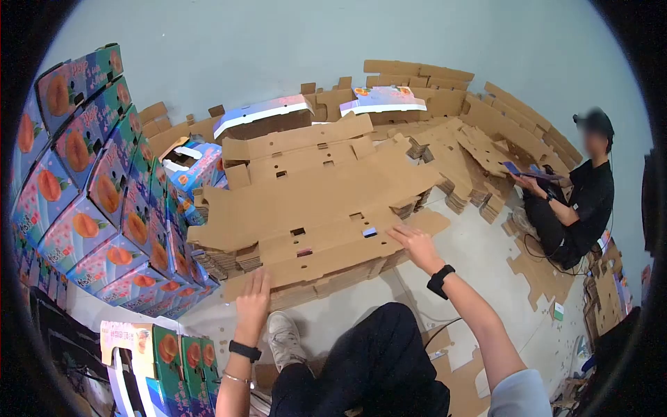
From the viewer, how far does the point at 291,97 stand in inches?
36.48

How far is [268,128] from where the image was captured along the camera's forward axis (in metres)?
1.07

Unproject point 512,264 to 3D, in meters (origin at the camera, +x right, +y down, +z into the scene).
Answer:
(0.785, 0.267, 0.664)

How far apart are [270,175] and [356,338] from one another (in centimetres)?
59.4

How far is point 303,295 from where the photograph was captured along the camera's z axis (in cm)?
54.1

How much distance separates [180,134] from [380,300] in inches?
46.55

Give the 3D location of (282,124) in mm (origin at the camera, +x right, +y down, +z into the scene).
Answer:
(-285, -435, 1090)

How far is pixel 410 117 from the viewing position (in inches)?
50.67

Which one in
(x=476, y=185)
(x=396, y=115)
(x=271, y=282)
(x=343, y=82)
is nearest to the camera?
(x=271, y=282)

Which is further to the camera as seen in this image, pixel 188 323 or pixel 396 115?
pixel 396 115

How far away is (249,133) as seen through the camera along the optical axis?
103.9cm

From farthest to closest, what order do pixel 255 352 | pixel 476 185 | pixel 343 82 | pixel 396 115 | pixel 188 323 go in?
pixel 396 115 > pixel 343 82 > pixel 476 185 > pixel 188 323 > pixel 255 352

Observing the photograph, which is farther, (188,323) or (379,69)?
(379,69)

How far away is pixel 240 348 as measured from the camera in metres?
0.31

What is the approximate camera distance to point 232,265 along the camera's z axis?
630 mm

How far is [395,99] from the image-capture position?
1.10 metres

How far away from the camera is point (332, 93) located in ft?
3.50

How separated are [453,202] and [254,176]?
2.646 ft

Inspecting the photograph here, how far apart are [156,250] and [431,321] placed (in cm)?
78.4

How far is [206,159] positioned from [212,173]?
6.2cm

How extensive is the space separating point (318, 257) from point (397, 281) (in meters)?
0.33

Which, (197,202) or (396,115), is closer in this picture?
(197,202)

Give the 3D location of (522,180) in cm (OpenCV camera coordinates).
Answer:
(90.2, -11.2, 71.8)
